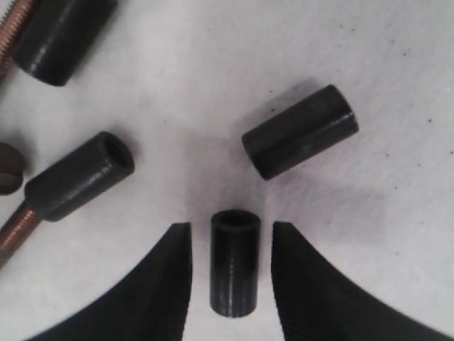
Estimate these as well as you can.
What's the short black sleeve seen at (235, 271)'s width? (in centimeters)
1.7 cm.
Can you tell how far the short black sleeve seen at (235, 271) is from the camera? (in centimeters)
12.3 cm.
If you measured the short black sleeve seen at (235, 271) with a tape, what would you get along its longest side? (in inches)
1.5 in.
